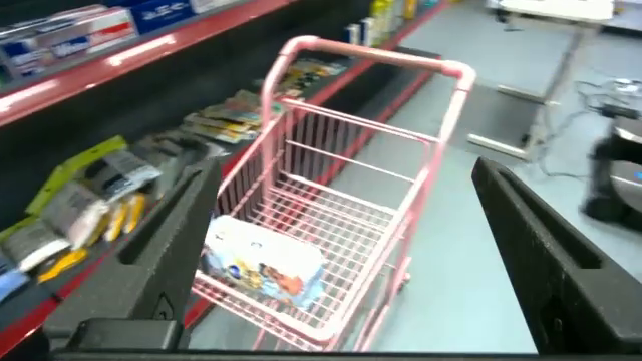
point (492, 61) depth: 248.5cm.
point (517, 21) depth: 141.1cm.
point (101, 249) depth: 84.2cm.
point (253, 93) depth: 132.3cm.
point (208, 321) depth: 121.9cm.
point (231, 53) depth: 123.5cm.
